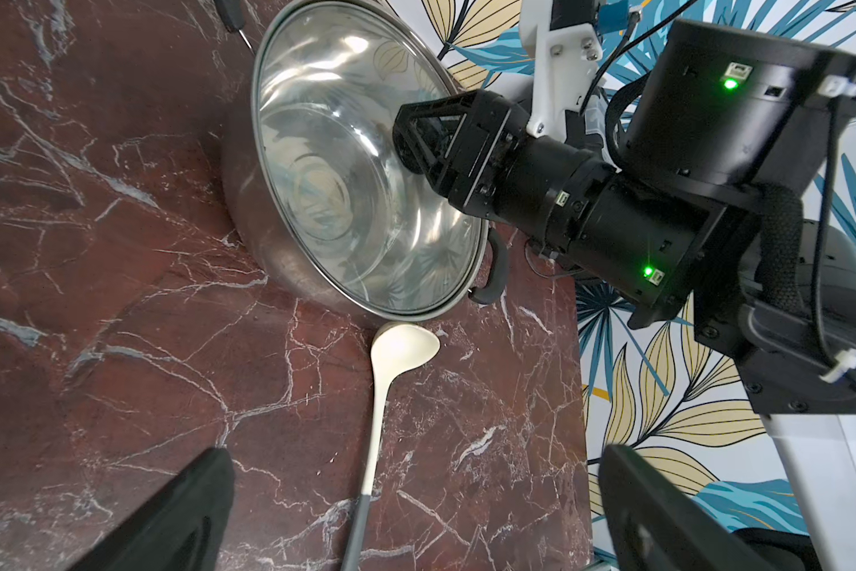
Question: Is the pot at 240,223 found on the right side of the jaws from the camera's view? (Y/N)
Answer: N

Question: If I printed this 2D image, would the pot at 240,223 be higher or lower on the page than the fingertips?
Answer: higher

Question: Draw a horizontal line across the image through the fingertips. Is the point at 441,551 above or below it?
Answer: below

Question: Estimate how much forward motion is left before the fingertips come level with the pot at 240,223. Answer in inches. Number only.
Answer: 7.9

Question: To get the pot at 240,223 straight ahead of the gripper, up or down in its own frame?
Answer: down

